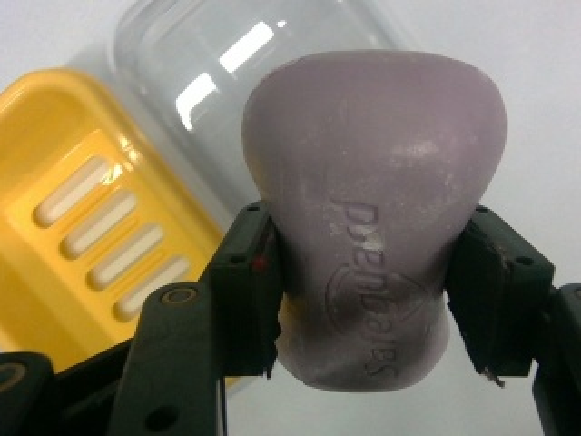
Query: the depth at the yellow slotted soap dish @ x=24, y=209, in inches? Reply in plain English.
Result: Along the camera's viewing axis, the yellow slotted soap dish @ x=24, y=209 is 6.8 inches out.
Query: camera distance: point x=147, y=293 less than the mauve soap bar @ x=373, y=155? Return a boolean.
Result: False
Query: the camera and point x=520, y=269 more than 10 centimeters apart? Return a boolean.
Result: False
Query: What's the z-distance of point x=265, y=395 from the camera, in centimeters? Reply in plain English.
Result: Point x=265, y=395 lies at roughly 18.6 centimeters from the camera.
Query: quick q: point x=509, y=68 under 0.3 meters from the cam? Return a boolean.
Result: True
